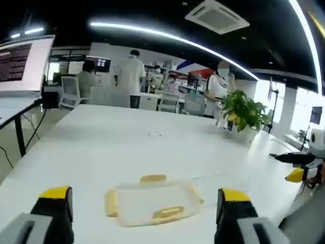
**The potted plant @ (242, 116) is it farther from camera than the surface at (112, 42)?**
No.

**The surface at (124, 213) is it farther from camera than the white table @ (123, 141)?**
No.

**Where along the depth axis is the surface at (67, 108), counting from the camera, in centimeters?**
~209.2 centimeters.

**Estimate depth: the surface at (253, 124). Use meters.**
~0.757 meters.

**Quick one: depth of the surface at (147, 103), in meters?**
~3.189 meters.

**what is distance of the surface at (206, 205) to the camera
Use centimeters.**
~25.1 centimeters.

